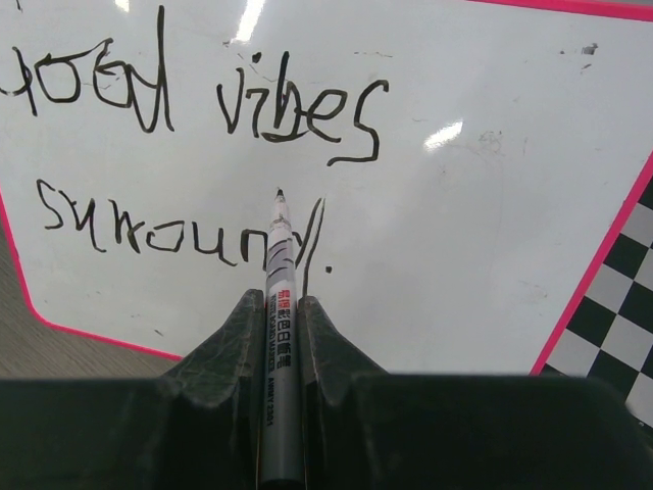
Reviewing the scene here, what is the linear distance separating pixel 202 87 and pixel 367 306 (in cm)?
17.9

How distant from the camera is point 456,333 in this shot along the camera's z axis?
312mm

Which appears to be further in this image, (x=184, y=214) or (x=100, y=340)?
(x=100, y=340)

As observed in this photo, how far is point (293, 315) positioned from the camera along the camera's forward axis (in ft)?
0.425

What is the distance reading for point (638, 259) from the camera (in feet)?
1.370

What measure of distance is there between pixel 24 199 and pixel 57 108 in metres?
0.086

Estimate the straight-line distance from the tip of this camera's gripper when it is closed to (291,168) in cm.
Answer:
14.0

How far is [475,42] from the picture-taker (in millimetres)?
224

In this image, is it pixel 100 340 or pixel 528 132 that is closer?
pixel 528 132

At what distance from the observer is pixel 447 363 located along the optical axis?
0.327 metres

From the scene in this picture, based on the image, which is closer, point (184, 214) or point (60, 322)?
point (184, 214)

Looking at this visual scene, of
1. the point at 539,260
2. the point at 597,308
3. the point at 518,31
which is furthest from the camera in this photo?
the point at 597,308

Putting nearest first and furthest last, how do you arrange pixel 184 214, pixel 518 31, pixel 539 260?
pixel 518 31 → pixel 539 260 → pixel 184 214

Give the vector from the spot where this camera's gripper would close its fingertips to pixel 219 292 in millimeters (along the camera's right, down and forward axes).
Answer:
(-66, 16, 180)

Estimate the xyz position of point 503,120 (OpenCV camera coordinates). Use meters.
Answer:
(0.092, -0.065, 0.240)

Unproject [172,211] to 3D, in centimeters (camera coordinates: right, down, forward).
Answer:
(-10.7, -2.3, 30.0)

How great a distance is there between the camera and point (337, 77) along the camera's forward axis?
9.47 inches

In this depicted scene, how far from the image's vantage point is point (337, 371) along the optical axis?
0.083 meters

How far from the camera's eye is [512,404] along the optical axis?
34mm

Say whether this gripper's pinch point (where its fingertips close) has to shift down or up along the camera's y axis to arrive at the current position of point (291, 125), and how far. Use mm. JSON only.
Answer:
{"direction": "up", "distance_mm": 90}

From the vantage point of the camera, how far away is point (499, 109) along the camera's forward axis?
0.238m

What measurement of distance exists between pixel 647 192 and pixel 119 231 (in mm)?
472

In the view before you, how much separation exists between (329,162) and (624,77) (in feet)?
0.495

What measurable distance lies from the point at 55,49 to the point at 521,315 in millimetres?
337

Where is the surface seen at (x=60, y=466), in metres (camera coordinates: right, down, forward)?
(-0.019, 0.015, 0.029)

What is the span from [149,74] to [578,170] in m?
0.247

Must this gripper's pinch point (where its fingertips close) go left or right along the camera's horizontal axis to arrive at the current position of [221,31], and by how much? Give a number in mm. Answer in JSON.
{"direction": "left", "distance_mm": 42}
